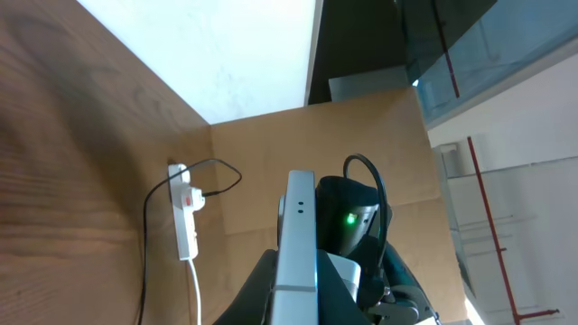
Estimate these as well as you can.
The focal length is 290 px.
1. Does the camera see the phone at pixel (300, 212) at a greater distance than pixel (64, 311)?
Nope.
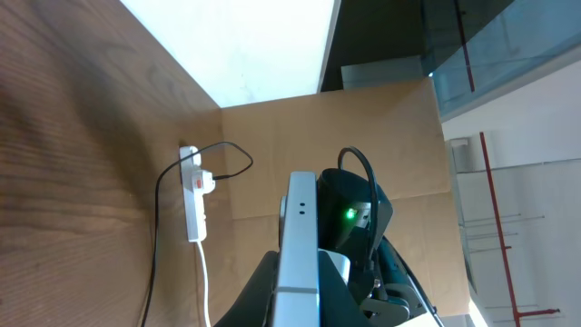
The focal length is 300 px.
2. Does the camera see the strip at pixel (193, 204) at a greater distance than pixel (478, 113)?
Nope.
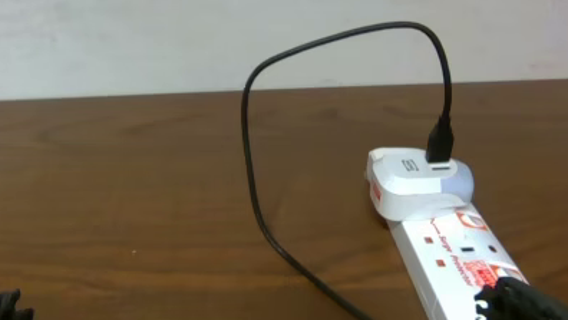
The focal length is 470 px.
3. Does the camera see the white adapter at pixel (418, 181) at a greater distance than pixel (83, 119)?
Nope.
